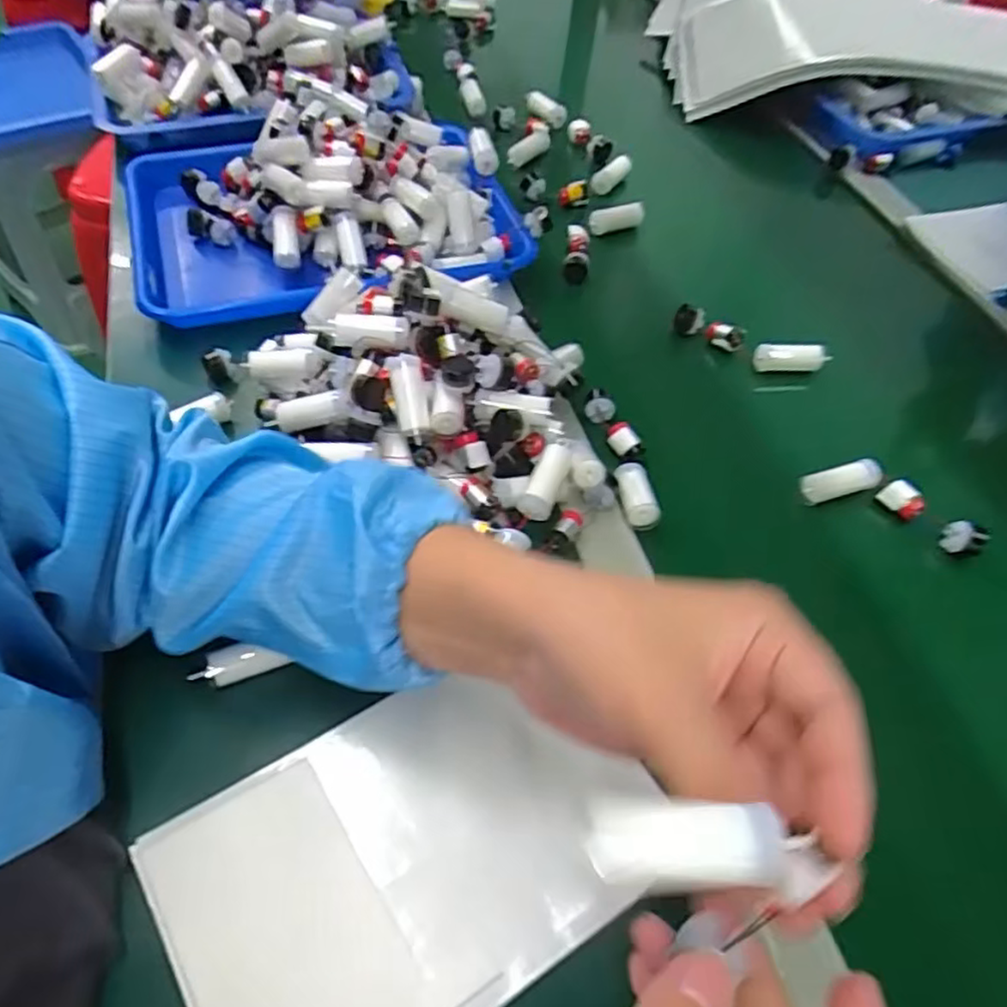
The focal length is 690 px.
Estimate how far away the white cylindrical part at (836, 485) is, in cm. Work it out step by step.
Edges: (800, 494), (882, 470)
True span ≈ 6.0 cm
Apparent span = √((882 - 800)² + (494 - 470)²) = 85 px
Distance = focal length · true span / apparent span = 690 · 6.0 / 85 = 48.7 cm
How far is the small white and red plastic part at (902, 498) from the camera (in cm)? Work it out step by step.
Edges: (884, 485), (919, 515)
True span ≈ 3.2 cm
Apparent span = √((919 - 884)² + (515 - 485)²) = 46 px
Distance = focal length · true span / apparent span = 690 · 3.2 / 46 = 48.0 cm
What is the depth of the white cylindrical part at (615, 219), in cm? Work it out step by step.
Edges: (587, 225), (644, 214)
True span ≈ 5.6 cm
Apparent span = √((644 - 587)² + (225 - 214)²) = 58 px
Distance = focal length · true span / apparent span = 690 · 5.6 / 58 = 66.6 cm
